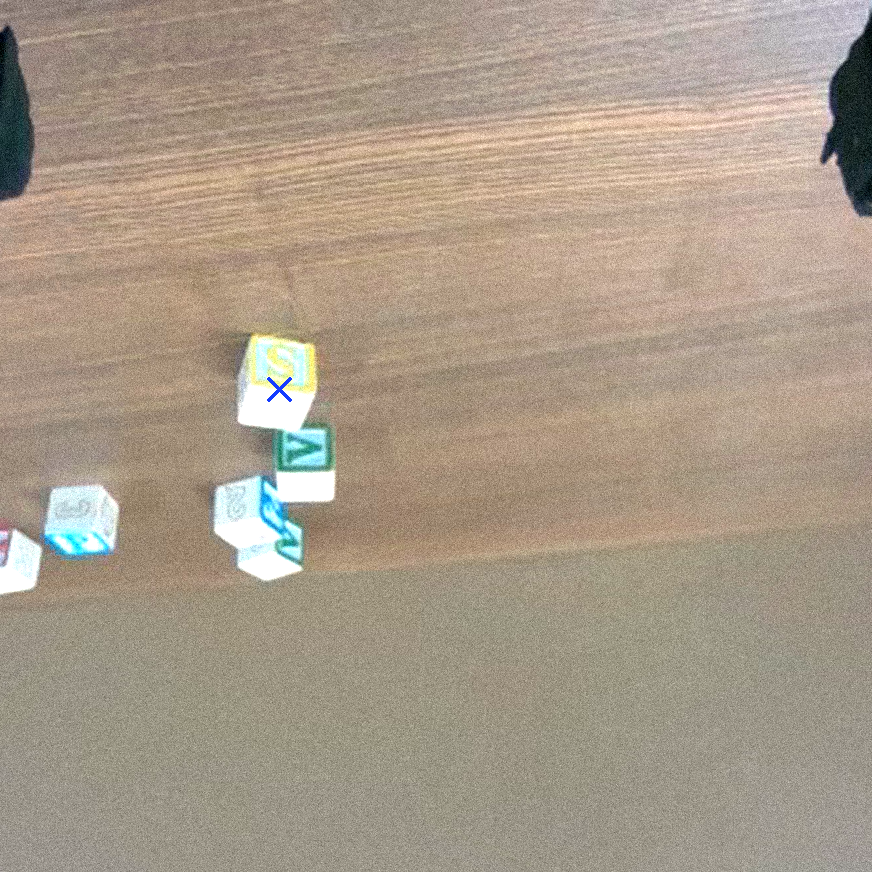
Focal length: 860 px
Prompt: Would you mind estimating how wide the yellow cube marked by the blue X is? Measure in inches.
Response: 1.4 inches wide.

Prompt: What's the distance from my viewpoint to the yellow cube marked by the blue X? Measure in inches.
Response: I'd estimate 14.9 inches.

